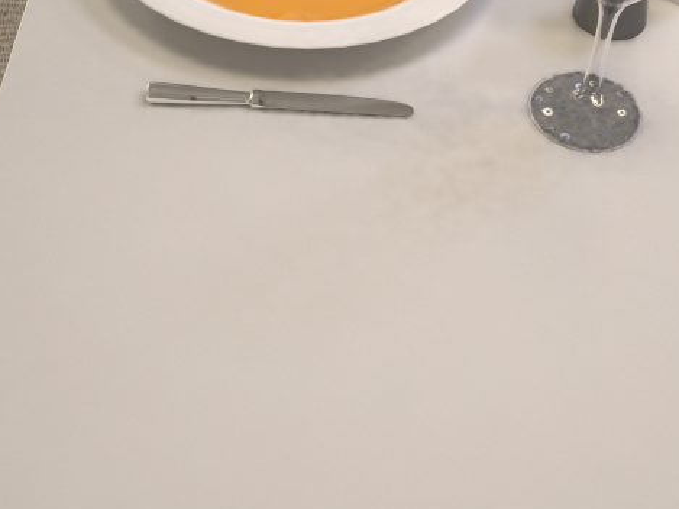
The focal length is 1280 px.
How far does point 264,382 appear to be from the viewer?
29.9 inches

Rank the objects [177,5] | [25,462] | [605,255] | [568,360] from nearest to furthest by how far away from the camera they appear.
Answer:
[25,462] → [568,360] → [605,255] → [177,5]

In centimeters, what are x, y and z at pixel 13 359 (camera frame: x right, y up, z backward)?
(-18, -6, -77)

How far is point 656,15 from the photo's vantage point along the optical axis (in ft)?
3.22

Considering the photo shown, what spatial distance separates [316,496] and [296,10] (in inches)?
15.0

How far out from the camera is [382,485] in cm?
72

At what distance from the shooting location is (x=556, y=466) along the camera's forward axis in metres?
0.73

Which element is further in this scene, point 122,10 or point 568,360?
point 122,10

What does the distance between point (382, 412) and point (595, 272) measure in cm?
17

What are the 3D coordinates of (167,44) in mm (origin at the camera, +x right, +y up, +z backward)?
(-124, 153, -940)

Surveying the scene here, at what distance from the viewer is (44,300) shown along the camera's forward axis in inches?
31.2

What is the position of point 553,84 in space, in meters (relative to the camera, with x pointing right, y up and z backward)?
(0.16, 0.12, -0.92)

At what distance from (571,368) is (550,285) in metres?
0.06

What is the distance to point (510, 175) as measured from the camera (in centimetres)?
87

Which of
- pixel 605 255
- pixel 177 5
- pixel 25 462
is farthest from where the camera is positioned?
pixel 177 5

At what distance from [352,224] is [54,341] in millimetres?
195

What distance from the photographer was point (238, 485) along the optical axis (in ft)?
2.36

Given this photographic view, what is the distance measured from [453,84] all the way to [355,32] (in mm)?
82

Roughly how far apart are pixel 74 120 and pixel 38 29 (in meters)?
0.10

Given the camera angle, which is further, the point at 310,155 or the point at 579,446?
the point at 310,155

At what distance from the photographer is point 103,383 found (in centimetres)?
76

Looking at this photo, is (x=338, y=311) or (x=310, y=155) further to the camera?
(x=310, y=155)

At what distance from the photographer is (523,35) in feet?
3.15
